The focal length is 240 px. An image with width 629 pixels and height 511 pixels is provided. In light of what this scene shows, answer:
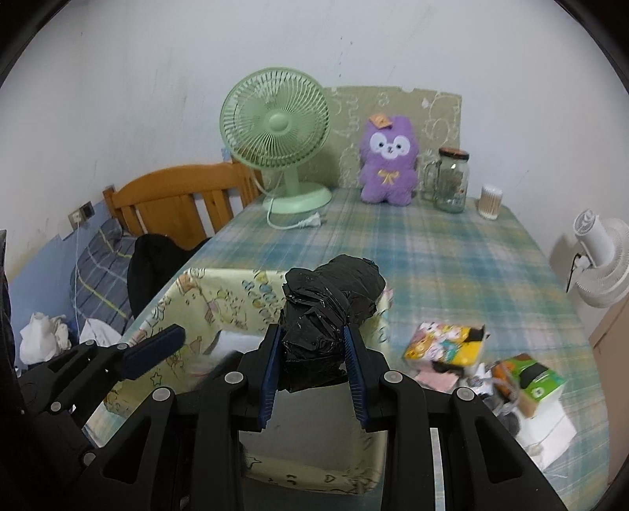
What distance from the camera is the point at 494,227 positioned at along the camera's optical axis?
0.415 metres

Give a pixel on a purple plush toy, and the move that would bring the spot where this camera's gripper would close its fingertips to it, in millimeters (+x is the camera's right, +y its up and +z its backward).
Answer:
[387,157], offset (163, 283, -343)

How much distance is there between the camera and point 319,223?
472 mm

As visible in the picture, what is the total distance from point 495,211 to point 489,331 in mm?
358

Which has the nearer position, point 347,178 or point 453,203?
point 453,203

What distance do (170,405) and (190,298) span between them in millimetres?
182

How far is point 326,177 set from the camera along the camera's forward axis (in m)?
0.640

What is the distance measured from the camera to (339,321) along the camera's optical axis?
116mm

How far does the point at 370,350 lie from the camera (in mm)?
97

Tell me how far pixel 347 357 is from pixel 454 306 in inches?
9.39

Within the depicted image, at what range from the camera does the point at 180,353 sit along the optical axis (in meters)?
0.202

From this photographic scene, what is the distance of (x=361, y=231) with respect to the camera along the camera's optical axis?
44.2 cm

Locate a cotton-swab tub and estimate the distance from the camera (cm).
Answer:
[490,201], 42.6 cm

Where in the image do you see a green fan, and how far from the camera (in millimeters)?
[275,130], 389 millimeters

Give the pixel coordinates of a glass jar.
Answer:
(452, 181)

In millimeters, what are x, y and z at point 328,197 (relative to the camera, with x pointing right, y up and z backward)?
(39, 177, -573)

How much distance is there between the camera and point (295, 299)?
4.81 inches

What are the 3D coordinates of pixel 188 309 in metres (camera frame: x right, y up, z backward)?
(-0.126, -0.040, -0.222)

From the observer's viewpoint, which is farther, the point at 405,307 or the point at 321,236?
the point at 321,236

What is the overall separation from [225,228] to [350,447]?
49.4 cm

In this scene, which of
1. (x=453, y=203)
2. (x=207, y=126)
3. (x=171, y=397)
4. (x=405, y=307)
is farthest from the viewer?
(x=207, y=126)
